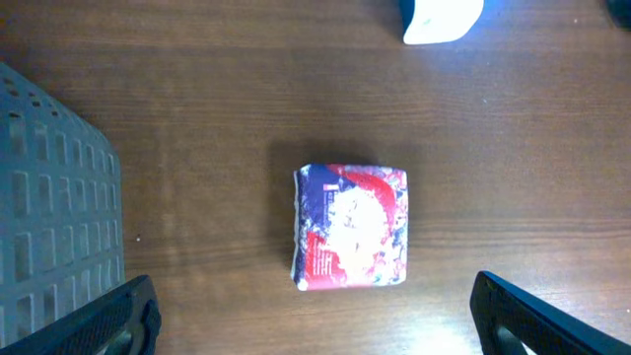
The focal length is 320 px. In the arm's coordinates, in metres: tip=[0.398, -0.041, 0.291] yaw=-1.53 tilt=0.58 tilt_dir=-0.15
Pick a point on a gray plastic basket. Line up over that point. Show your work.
Gray plastic basket: pixel (62, 266)
Going straight down, the gripper lands at: (284, 231)
Error right in the picture ≈ -0.164 m
Error up in the picture ≈ -0.018 m
Picture right, in the arm's axes = (cos(yaw), sin(yaw)) = (cos(-1.53), sin(-1.53)) = (0.041, -0.999)
Picture up, in the arm's axes = (-sin(yaw), cos(yaw)) = (0.999, 0.041)
Move = error right * picture right + error up * picture up = -0.164 * (0.041, -0.999) + (-0.018) * (0.999, 0.041) = (-0.025, 0.163) m
Target = tip + move = (0.398, -0.041) + (-0.025, 0.163) = (0.373, 0.122) m
Length of the move = sqrt((-0.025)^2 + 0.163^2) = 0.165 m
Lined up before moving (within 0.02 m)? 0.165 >= 0.02, so no
